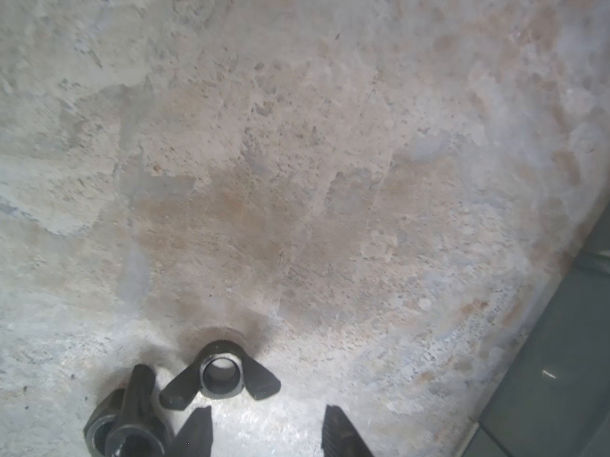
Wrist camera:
The black wing nut near [219, 375] sits on which side of the fingers, left or right?
Answer: Left
how far till the fingertips are even with the black wing nut near [219, 375]
Measure in cm. No need to be exact.
Answer: 2cm
